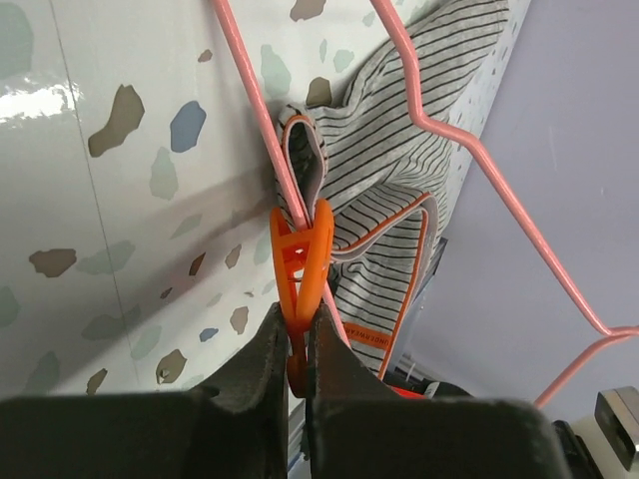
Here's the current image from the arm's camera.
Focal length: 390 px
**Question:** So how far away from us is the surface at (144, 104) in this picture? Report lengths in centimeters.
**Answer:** roughly 10.1 cm

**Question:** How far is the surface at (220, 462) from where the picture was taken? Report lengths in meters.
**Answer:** roughly 0.053 m

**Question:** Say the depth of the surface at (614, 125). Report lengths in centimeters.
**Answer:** roughly 46.3 cm

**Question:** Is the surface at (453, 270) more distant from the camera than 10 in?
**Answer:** yes

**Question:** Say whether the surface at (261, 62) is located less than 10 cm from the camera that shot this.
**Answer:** no

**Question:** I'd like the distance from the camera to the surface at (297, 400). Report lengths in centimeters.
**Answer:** roughly 32.9 cm

